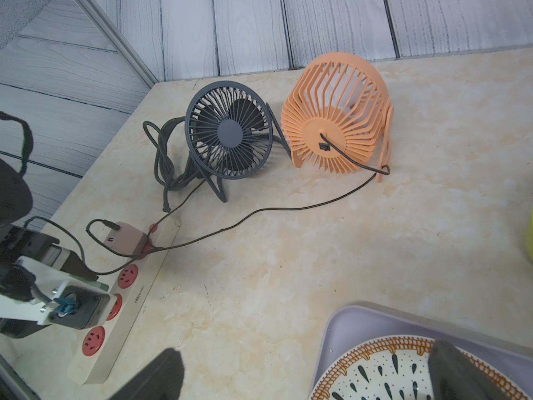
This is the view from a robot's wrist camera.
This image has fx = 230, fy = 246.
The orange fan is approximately 0.143 m in width.
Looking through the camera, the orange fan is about 0.283 m away.
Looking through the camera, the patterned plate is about 0.217 m away.
